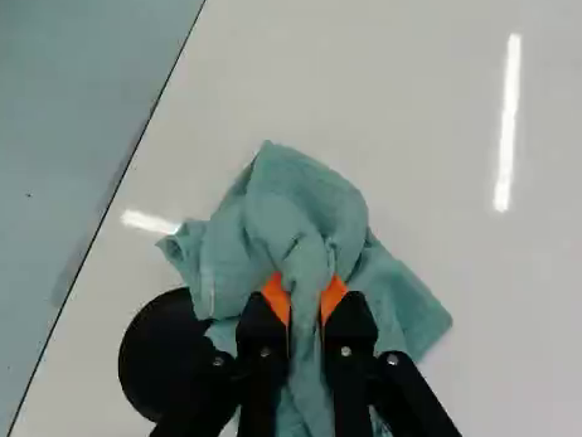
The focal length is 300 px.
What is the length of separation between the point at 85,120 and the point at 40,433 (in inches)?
51.59

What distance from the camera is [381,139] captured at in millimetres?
267

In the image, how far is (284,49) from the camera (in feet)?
1.000

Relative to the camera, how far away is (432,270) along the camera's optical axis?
22.4 cm

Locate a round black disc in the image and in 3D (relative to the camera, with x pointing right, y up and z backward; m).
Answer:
(155, 360), at (-0.093, -0.099, -0.205)

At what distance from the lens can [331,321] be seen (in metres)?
0.120

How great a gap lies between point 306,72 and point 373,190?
13.6cm

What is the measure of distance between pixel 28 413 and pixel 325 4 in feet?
1.430

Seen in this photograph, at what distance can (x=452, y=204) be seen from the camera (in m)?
0.243

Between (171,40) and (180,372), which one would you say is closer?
(180,372)

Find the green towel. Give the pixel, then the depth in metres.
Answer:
[304,214], 0.156 metres

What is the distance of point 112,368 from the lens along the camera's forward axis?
0.674ft

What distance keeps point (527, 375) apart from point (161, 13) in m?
1.744

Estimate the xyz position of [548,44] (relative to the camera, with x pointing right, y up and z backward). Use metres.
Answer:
(0.266, 0.180, -0.304)

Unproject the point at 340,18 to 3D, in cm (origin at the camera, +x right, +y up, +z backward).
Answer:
(5.2, 20.7, -31.9)

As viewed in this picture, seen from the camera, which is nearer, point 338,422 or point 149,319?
point 338,422

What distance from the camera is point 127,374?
0.664 ft

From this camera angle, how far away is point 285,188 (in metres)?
0.165

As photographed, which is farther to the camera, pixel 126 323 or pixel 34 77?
pixel 34 77
